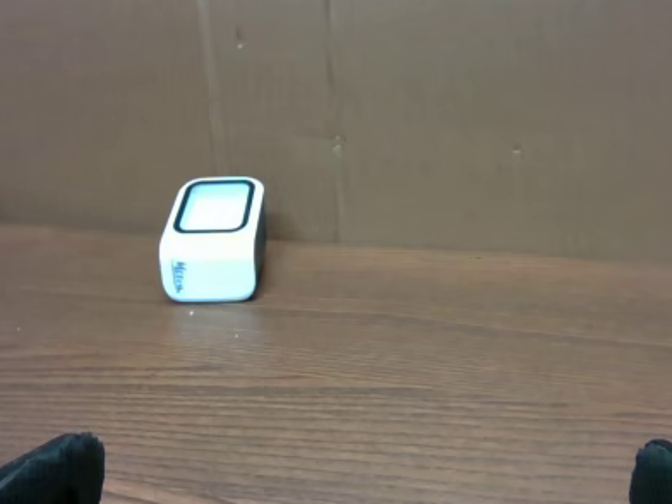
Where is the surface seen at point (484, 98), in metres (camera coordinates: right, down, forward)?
(0.149, -0.154, 0.552)

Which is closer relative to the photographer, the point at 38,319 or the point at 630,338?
the point at 630,338

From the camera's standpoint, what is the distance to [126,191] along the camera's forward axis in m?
0.717

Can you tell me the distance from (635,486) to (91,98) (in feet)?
2.342

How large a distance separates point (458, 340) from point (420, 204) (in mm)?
202

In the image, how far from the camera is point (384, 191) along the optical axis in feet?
2.036

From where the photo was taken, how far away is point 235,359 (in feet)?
1.484

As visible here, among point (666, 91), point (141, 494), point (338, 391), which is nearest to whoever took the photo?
point (141, 494)

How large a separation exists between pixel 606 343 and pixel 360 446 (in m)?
0.227

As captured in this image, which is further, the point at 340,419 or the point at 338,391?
the point at 338,391

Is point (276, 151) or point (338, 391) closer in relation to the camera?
point (338, 391)

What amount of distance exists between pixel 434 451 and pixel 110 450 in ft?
0.683

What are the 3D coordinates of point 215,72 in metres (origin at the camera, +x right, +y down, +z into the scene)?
(-0.131, -0.196, 0.621)

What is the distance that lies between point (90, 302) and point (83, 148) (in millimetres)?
248

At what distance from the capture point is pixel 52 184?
745 mm

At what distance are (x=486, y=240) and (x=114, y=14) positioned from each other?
0.480 meters

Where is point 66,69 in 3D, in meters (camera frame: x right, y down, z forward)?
(-0.316, -0.214, 0.672)

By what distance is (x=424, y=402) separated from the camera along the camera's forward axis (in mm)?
389

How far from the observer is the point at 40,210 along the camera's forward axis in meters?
0.768

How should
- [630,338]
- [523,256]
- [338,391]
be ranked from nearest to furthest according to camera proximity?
[338,391] → [630,338] → [523,256]

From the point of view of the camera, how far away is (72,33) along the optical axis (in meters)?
0.652

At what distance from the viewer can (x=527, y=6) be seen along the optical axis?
20.04 inches

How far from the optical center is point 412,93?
0.571 meters
